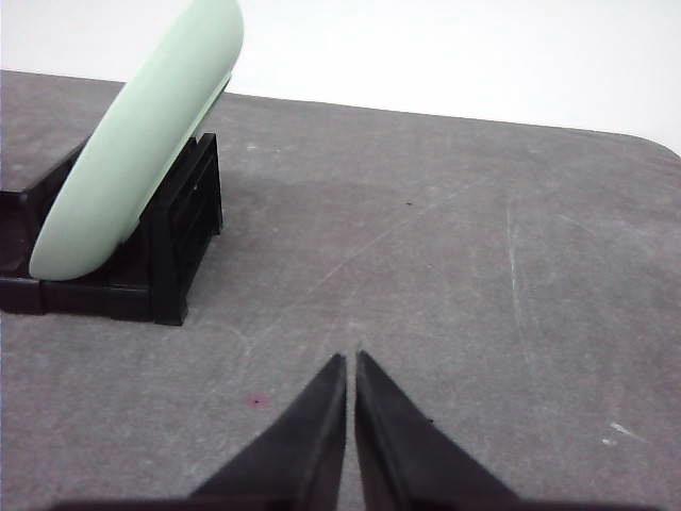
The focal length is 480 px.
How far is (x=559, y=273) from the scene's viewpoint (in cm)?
38.1

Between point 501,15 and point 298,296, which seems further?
point 501,15

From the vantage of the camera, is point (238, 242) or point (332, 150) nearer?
point (238, 242)

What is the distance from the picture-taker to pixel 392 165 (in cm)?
53.1

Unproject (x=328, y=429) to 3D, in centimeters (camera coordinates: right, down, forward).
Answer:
(-0.4, 3.1, 8.4)

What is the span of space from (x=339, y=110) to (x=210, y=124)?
188 millimetres

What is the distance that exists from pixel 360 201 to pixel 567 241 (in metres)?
0.188

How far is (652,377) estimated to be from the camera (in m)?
0.295

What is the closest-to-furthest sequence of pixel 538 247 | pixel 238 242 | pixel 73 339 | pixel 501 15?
pixel 73 339 < pixel 238 242 < pixel 538 247 < pixel 501 15

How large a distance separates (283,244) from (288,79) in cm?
38.5

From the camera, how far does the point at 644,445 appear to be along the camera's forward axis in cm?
25.3

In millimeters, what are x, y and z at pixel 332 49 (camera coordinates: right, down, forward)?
(-23, -279, 657)

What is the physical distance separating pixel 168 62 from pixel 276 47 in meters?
0.494

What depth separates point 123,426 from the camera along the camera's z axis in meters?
0.232

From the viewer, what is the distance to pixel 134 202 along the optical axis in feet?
0.745

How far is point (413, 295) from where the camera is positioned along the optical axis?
1.115 feet

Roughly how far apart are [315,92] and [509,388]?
20.91 inches

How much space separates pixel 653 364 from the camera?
0.305 metres

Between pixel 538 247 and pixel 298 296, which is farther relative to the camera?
pixel 538 247

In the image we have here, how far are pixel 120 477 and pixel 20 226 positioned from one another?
23.4cm

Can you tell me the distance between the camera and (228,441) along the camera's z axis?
231mm

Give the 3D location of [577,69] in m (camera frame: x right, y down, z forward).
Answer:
(0.311, -0.253, 0.662)

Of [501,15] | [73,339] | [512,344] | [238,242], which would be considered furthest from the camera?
[501,15]
